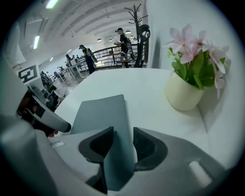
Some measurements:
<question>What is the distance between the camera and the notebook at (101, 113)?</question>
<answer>Around 6.0 in</answer>
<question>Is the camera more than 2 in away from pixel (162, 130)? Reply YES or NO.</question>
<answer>YES</answer>
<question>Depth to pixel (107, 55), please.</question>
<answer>Around 84.1 in</answer>
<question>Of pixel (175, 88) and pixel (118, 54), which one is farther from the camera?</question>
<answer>Pixel (118, 54)</answer>
